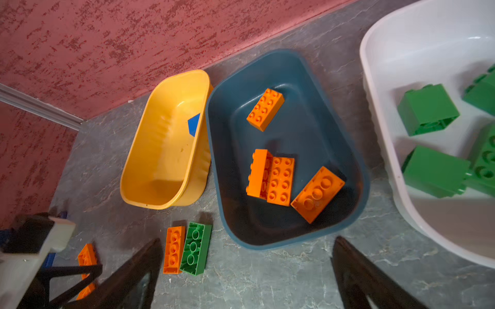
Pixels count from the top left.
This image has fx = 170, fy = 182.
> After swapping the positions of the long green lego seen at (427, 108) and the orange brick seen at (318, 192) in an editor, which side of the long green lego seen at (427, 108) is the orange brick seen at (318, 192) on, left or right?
Right.
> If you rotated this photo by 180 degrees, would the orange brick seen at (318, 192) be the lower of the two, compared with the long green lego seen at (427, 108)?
No.
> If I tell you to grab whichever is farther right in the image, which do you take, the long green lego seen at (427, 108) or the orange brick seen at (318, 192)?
The long green lego.
